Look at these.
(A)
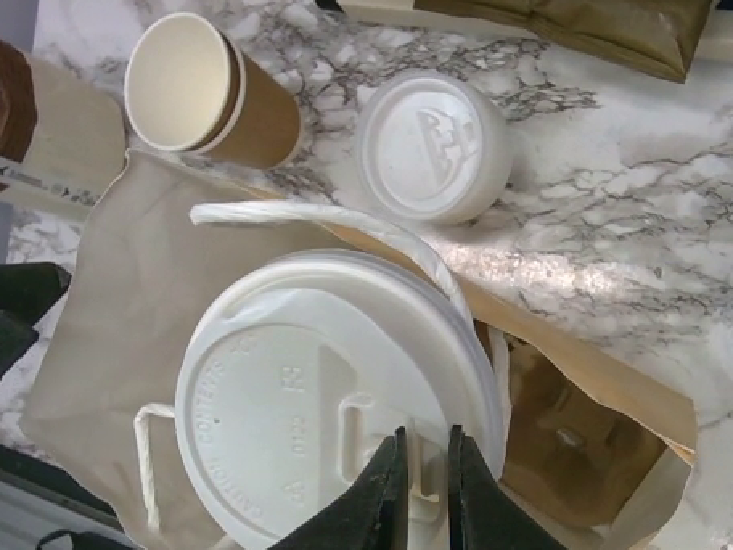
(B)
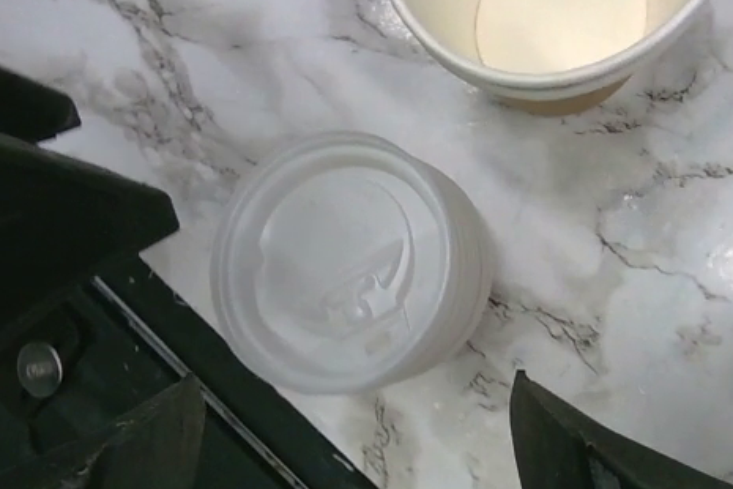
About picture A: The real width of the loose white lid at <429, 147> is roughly 0.106 m.
